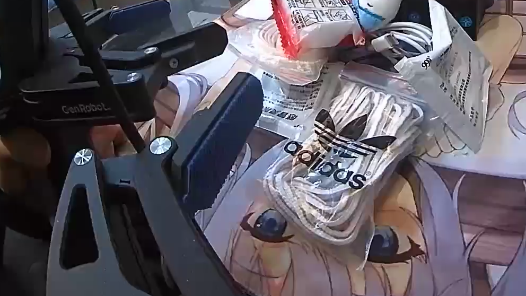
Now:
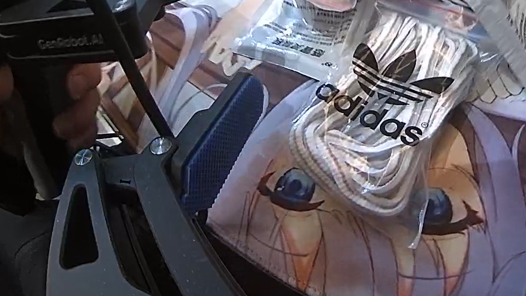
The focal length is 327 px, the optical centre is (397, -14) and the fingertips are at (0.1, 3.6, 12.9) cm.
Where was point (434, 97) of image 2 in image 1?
[379, 152]
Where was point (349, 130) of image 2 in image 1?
[309, 177]
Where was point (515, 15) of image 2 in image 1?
[453, 82]
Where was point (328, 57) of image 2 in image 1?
[299, 120]
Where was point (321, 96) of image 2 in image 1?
[288, 151]
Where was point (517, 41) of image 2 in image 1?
[451, 104]
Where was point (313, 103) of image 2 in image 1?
[282, 156]
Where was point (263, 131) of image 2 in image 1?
[246, 179]
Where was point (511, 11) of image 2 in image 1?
[450, 79]
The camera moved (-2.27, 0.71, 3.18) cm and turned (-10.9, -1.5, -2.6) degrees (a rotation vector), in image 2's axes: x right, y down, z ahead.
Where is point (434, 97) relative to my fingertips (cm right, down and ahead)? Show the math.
Match in image 1: (379, 152)
Lens distortion: too large to triangulate
Depth by eye ≈ 12.3 cm
Right of the camera = (x − centre x) × depth ÷ focal length = (434 − 397) × 12.3 ÷ 327 = 1.4 cm
Down from the camera = (y − centre y) × depth ÷ focal length = (97 − (-14)) × 12.3 ÷ 327 = 4.2 cm
From the fingertips = (right, down, depth) − fingertips = (1.4, 4.2, 12.3) − (0.1, 3.6, 12.9) = (1.3, 0.6, -0.6) cm
If I closed now, would that point be between the fingertips? yes
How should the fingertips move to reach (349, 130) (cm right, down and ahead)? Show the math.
Match in image 1: (309, 177)
Lens distortion: too large to triangulate
Depth by eye ≈ 11.2 cm
Right of the camera ≈ -1.8 cm
Down from the camera ≈ 5.3 cm
From the fingertips = (right, down, depth) − fingertips = (-1.8, 5.3, 11.2) − (0.1, 3.6, 12.9) = (-1.9, 1.7, -1.7) cm
If I closed now, would that point be between the fingertips? maybe
